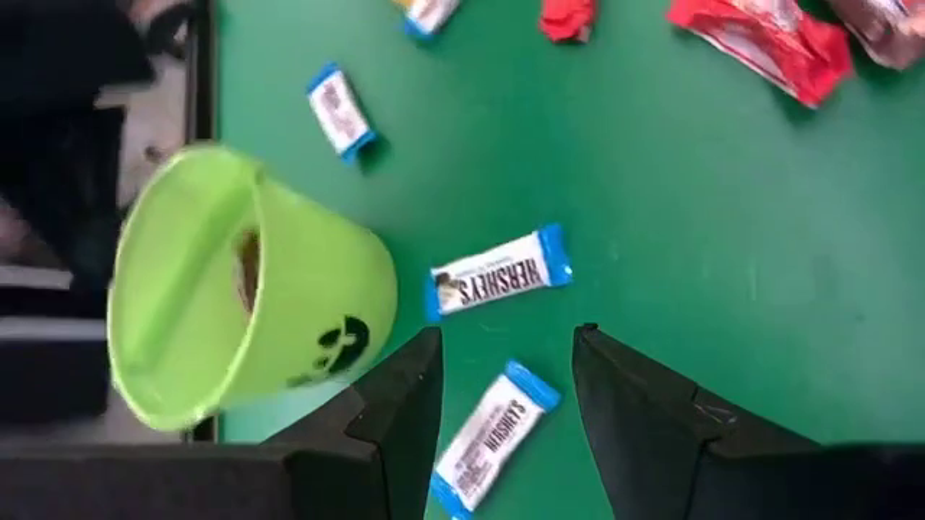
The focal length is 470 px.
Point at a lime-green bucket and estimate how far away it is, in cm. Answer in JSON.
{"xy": [226, 272], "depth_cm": 32.6}
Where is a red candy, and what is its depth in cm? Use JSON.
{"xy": [791, 45], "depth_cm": 19.8}
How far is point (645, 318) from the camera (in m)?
0.232
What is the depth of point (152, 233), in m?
0.285
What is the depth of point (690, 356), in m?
0.220
